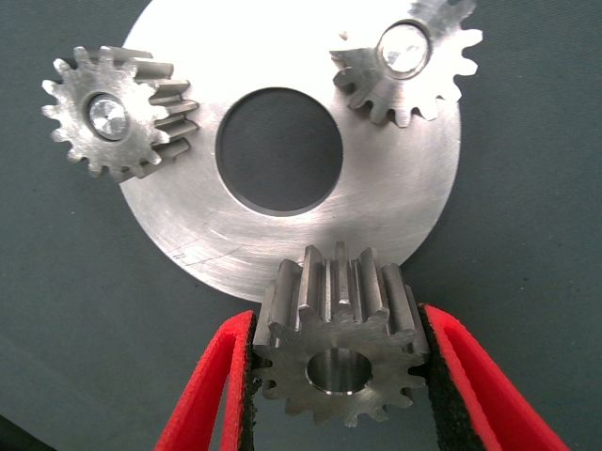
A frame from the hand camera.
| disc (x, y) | (310, 235) |
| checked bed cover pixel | Checked bed cover not found |
